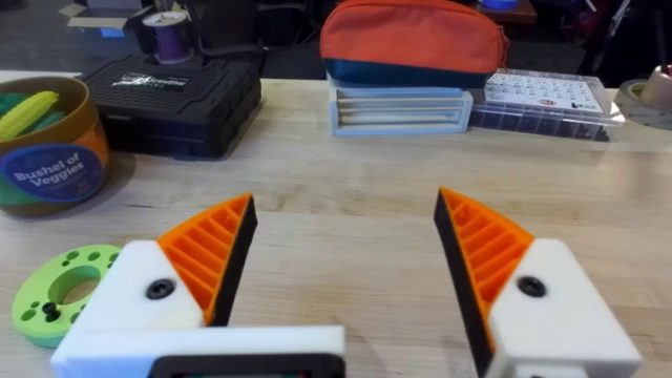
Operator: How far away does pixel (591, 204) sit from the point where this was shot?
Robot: 41.4 centimetres
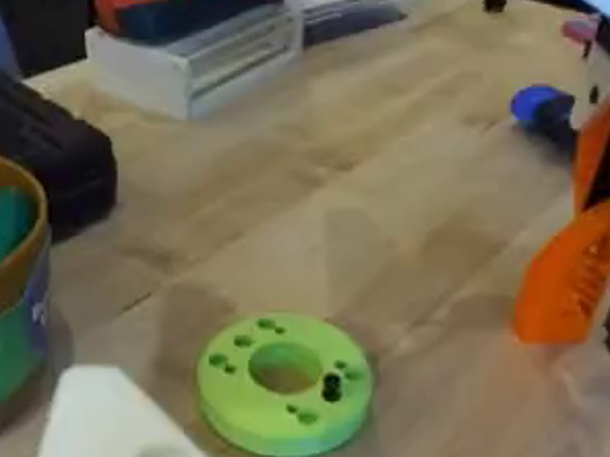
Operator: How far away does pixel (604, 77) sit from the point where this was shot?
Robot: 37.1 centimetres
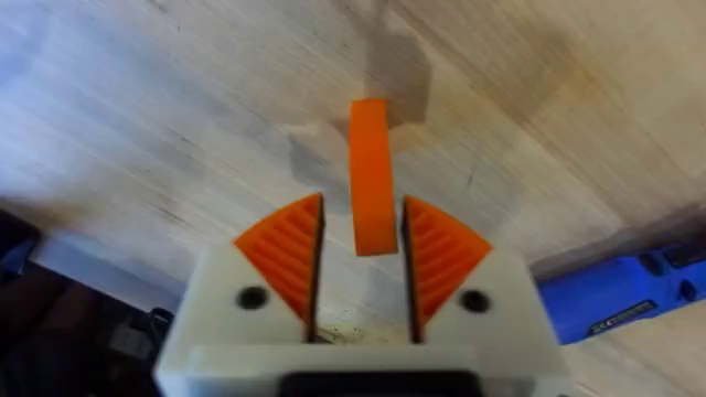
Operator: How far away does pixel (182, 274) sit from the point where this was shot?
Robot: 31.8 centimetres
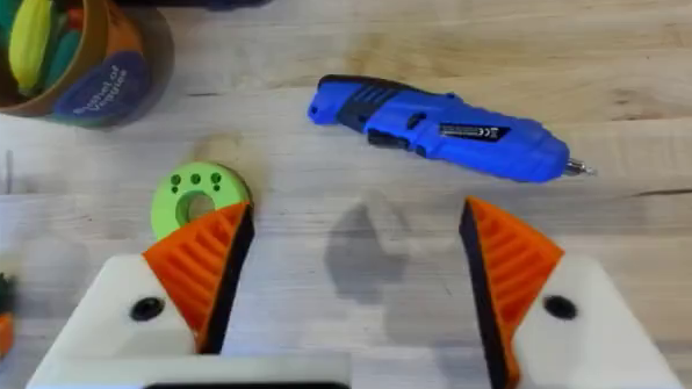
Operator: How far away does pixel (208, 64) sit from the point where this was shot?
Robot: 40.5 centimetres
